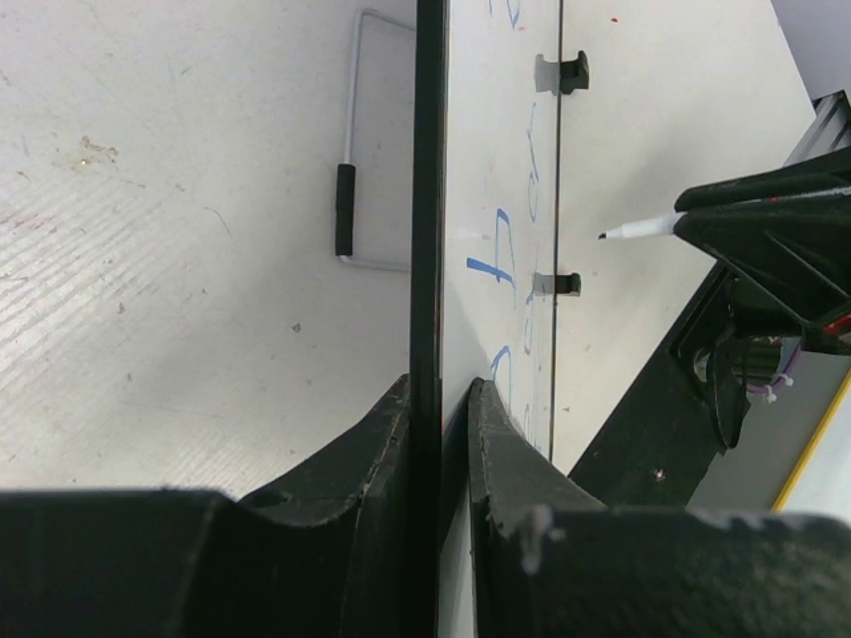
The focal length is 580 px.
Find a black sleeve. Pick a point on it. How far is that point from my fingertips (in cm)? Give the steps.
Where the fingertips would meet: pixel (443, 392), depth ~ 14.9 cm
Black sleeve: pixel (345, 206), depth ~ 33.5 cm
Ahead = object depth - fingertip depth = 33.5 - 14.9 = 18.6 cm
Right of the fingertips ~ -6.4 cm
Down from the fingertips ~ -8.7 cm
Distance = sqrt(ahead**2 + right**2 + down**2) = sqrt(18.6**2 + (-6.4)**2 + (-8.7)**2) = 21.5 cm
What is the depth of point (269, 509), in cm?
6.8
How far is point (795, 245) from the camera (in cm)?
24.8
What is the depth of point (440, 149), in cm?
11.3
